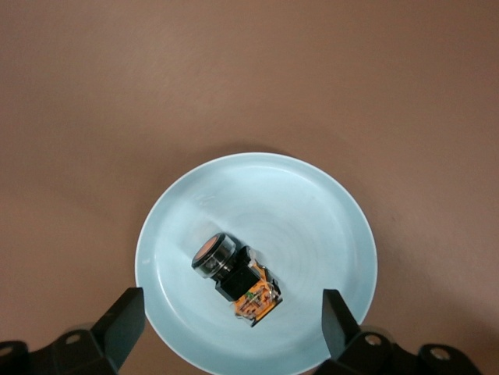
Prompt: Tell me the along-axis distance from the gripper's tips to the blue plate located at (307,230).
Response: About 8.0 centimetres, forward only.

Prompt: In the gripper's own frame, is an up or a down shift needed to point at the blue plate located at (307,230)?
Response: It's up.

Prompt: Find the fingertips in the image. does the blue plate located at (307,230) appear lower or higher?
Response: The blue plate located at (307,230) is higher in the image.

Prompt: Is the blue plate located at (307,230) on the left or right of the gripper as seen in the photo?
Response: Right, as far as I can tell.

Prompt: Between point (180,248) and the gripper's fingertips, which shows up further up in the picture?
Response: In the picture, point (180,248) appears further up.

